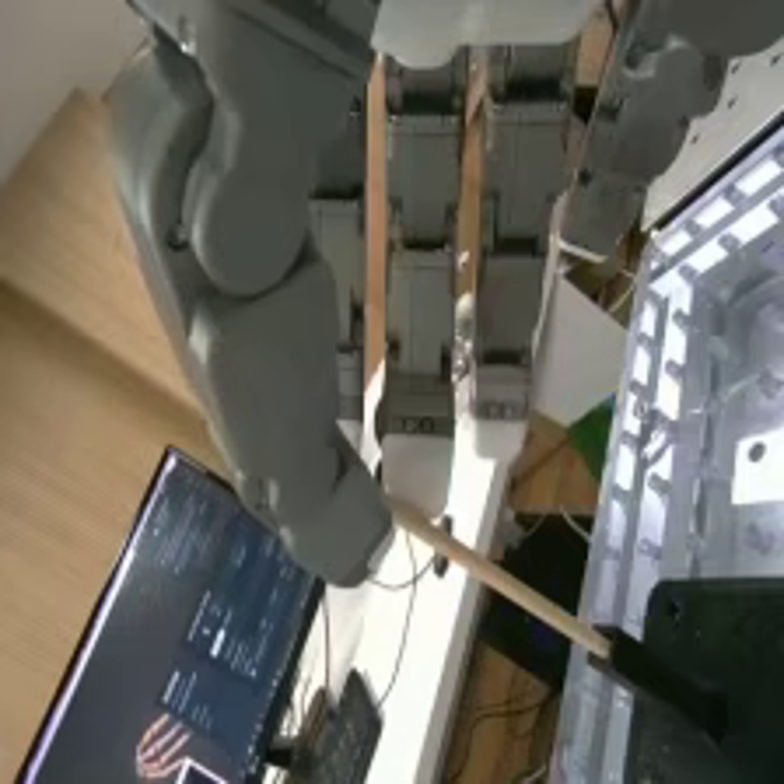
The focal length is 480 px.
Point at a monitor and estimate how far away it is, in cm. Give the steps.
Pixel: (183, 666)
Endpoints: (95, 615), (286, 701)
Size in pixels = sqrt((286 - 95)^2 + (701 - 615)^2) = 209 px
Actual size ≈ 32.8 cm
Distance from the camera = focal length * actual size / size in pixels = 480 * 32.8 / 209 = 75.3 cm
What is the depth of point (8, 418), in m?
2.248
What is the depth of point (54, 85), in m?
2.283
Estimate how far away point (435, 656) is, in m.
0.526
